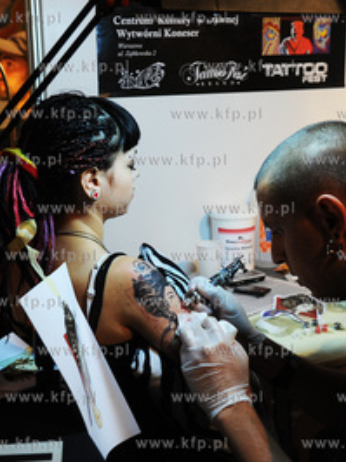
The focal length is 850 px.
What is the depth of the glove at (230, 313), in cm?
133.0
